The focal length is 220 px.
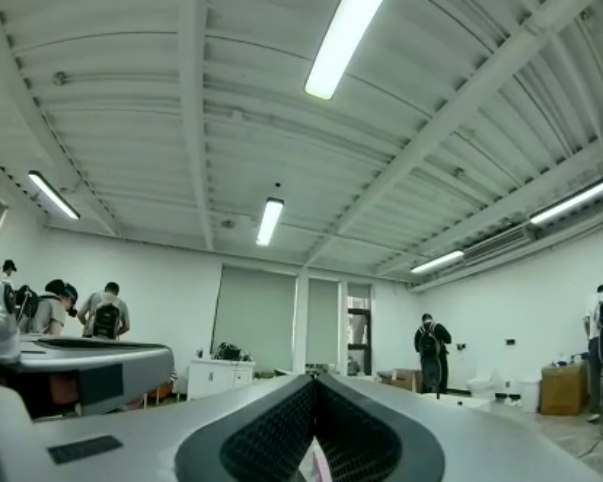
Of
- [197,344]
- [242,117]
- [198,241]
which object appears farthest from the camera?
[198,241]

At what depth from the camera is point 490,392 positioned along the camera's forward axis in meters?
2.506

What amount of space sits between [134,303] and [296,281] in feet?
10.652

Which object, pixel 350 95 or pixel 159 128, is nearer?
pixel 350 95

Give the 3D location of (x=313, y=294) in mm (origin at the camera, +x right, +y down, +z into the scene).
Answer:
(265, 1172, 4666)

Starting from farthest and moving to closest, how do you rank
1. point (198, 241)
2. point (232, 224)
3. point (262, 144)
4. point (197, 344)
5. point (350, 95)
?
point (198, 241) → point (197, 344) → point (232, 224) → point (262, 144) → point (350, 95)

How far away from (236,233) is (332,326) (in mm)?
2791

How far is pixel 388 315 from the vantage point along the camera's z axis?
4.831 m

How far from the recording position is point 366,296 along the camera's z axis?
16.700 ft

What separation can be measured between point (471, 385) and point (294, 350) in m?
3.356

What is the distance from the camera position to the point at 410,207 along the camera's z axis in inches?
111.68

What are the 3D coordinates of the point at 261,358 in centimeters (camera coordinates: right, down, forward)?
(-79.3, 223.8, 380.7)

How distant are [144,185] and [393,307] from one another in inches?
216.80

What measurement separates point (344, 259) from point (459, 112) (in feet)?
11.901

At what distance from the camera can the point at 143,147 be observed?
81.52 inches

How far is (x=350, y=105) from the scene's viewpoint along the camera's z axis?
165.8 centimetres

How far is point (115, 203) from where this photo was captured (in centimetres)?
301.3

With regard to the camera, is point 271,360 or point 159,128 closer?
point 159,128

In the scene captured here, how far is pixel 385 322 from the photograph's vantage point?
473.6cm

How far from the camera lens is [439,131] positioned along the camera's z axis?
5.071ft

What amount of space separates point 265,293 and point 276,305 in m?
0.317

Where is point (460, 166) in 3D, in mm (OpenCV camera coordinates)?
(1716, -857, 2032)

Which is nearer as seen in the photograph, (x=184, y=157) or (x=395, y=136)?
(x=395, y=136)
